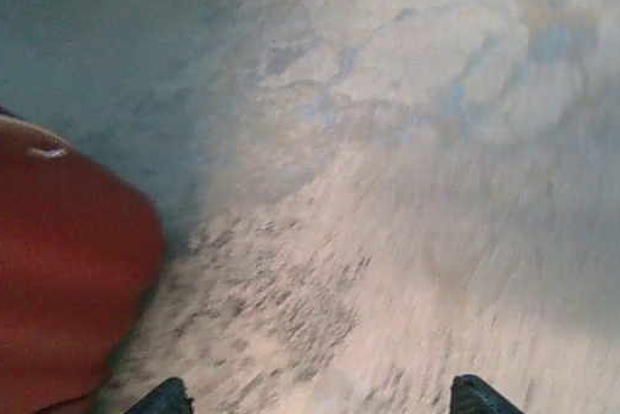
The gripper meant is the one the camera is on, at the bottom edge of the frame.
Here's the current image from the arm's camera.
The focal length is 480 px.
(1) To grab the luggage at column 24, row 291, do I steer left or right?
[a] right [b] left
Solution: b
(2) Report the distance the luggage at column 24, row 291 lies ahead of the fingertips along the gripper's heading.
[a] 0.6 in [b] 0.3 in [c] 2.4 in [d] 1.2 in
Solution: c
